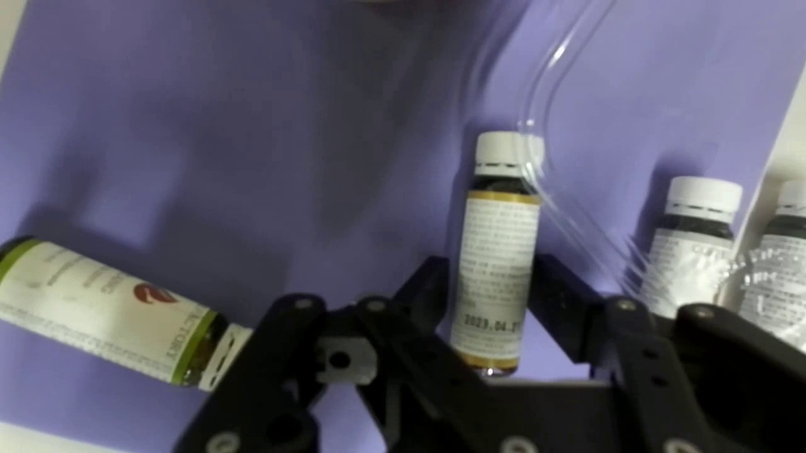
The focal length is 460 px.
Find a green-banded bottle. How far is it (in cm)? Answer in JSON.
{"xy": [113, 308], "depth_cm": 13.1}
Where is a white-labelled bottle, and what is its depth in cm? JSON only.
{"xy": [494, 276], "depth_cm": 14.7}
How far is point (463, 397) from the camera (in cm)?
8.3
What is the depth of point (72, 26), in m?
0.143
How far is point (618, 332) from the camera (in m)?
0.105
